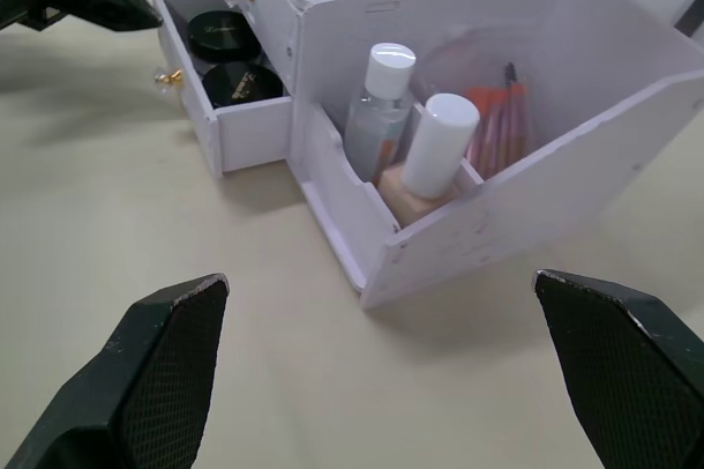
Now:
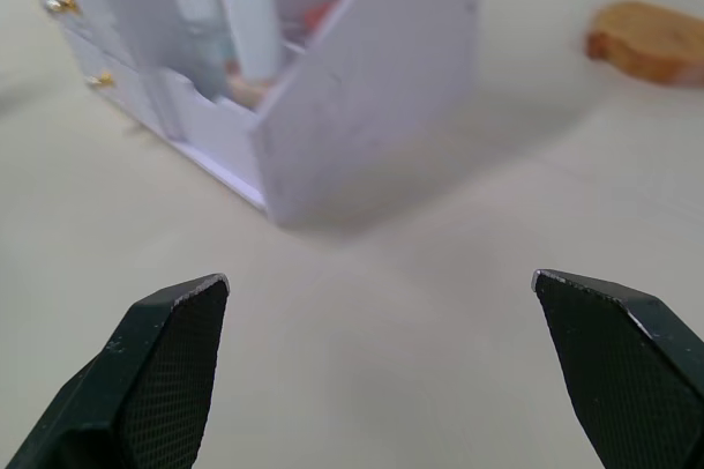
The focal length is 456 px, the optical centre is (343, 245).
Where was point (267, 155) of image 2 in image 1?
[391, 264]
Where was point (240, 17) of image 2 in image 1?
[430, 138]
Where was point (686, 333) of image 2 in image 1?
on the gripper
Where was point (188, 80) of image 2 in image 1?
[340, 137]
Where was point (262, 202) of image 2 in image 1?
[362, 287]
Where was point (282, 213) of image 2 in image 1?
[375, 302]
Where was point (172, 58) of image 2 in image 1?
[329, 95]
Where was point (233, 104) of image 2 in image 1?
[378, 197]
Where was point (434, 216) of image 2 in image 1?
[513, 367]
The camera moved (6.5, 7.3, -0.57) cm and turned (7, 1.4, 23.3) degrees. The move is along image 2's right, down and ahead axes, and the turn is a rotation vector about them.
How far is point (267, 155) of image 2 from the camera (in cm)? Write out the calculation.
Match in image 1: (391, 264)
Lens distortion: small
Without the rotation = (391, 264) rotated by (-7, -1.4, -23.3) degrees = (395, 300)
Shift in y = 300 - 155 = 145 px
Pixels from centre = 300 - 245 = 55 px
Depth = (focal length · move down - pixels from centre · move ahead) / shift = (456 · 7.3 - 55 · (-0.57)) / 145 = (3328.8 - (-31.35)) / 145 = 3360.15 / 145 = 23.2 cm
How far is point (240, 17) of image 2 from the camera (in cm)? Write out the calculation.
Match in image 1: (430, 138)
Lens distortion: small
Without the rotation = (430, 138) rotated by (-7, -1.4, -23.3) degrees = (380, 172)
Shift in y = 172 - 17 = 155 px
Pixels from centre = 172 - 245 = -73 px
Depth = (focal length · move down - pixels from centre · move ahead) / shift = (456 · 7.3 - (-73) · (-0.57)) / 155 = (3328.8 - 41.61) / 155 = 3287.19 / 155 = 21.2 cm
